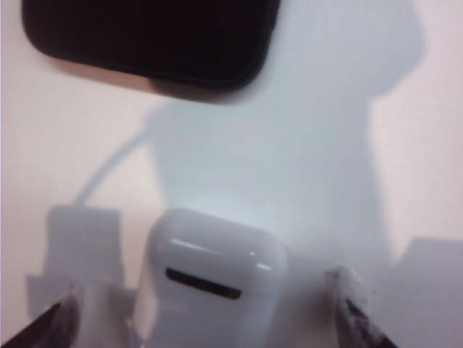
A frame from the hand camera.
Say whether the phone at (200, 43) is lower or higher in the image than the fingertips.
Higher.
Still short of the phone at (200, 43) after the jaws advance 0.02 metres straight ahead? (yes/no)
Yes.
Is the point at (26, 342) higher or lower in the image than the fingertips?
Lower.
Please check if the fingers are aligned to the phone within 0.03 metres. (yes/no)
No.
